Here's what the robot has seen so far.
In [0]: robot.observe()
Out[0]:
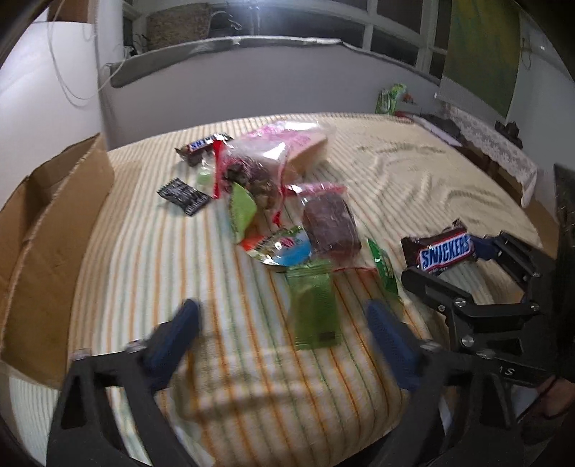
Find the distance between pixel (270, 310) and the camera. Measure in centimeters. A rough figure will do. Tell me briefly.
The z-distance from the camera to pixel (270, 310) is 12 centimetres.
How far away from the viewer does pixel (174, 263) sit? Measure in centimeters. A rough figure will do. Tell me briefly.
The distance from the camera to pixel (174, 263) is 13 centimetres.
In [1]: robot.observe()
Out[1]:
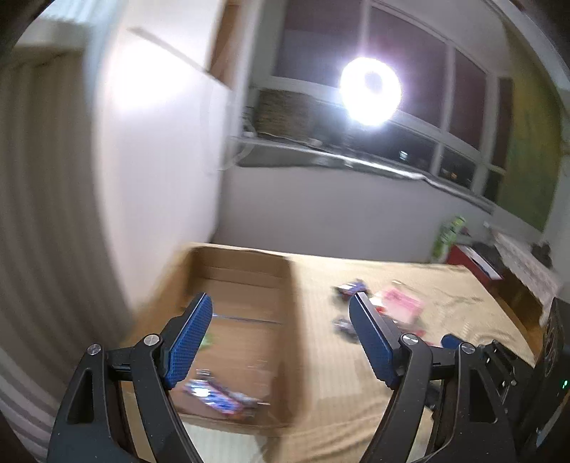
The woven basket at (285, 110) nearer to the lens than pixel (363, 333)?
No
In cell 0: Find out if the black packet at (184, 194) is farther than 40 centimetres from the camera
No
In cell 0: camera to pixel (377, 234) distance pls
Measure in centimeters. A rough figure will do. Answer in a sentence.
Relative to the camera, pixel (377, 234) sits at a depth of 16 centimetres.
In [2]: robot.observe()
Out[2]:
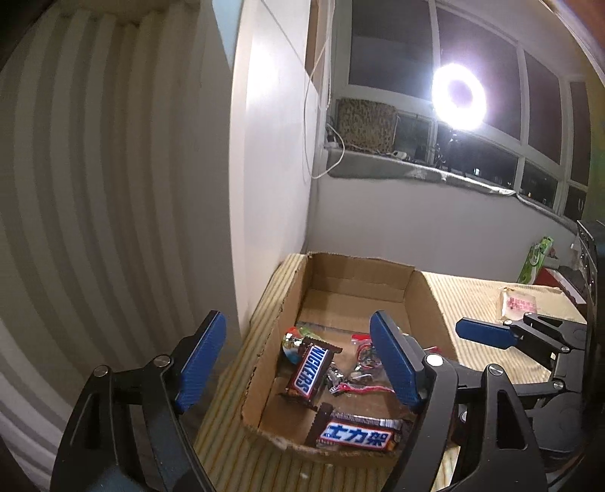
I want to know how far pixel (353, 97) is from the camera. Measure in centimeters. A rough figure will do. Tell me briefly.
Pixel (353, 97) sits 118 centimetres from the camera.
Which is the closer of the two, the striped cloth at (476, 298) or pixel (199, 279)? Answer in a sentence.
In the depth comparison of the striped cloth at (476, 298) and pixel (199, 279), the closer one is pixel (199, 279).
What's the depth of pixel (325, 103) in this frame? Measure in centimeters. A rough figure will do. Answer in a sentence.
From where the picture was taken, pixel (325, 103) is about 76 centimetres away.
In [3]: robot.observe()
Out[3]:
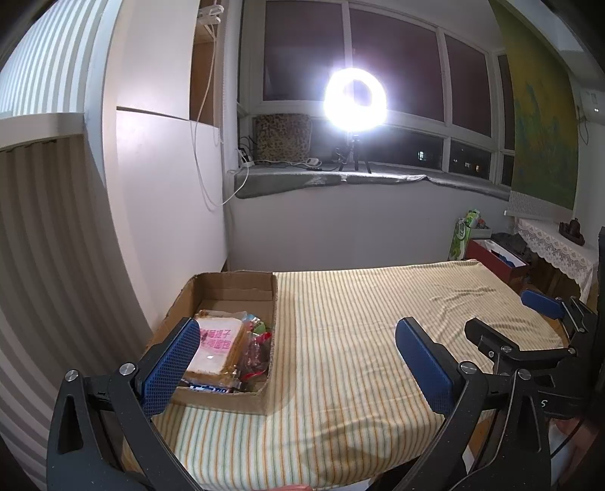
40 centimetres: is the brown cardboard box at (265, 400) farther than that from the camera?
No
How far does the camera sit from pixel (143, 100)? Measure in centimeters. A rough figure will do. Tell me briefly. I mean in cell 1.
Pixel (143, 100) sits 19 centimetres from the camera.
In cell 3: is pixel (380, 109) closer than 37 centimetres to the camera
No
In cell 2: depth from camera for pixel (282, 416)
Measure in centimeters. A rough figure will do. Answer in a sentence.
Seen from the camera, pixel (282, 416) lies at a depth of 17 centimetres.
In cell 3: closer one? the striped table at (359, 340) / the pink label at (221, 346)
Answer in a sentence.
Comparing the striped table at (359, 340) with the pink label at (221, 346), the nearer to the camera is the pink label.
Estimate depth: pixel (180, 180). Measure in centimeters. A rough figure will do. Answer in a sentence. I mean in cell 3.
From where the picture was taken, pixel (180, 180) is about 46 centimetres away.
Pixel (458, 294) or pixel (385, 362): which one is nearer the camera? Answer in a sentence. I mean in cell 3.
When pixel (458, 294) and pixel (385, 362) are compared by distance to the camera, the closer is pixel (385, 362).
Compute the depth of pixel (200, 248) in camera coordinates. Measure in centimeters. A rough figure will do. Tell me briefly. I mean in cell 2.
Measured from the camera, pixel (200, 248) is 21 centimetres away.
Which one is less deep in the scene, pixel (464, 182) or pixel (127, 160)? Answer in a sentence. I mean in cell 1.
Of pixel (127, 160) and pixel (464, 182), the one nearer the lens is pixel (127, 160).
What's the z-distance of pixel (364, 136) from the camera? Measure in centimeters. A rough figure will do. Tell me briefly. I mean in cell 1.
Pixel (364, 136) sits 139 centimetres from the camera.
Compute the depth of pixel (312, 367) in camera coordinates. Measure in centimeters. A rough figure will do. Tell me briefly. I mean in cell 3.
The z-distance from the camera to pixel (312, 367) is 30 centimetres.
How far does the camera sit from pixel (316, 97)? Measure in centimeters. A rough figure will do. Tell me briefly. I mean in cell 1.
The camera is separated from pixel (316, 97) by 123 centimetres.
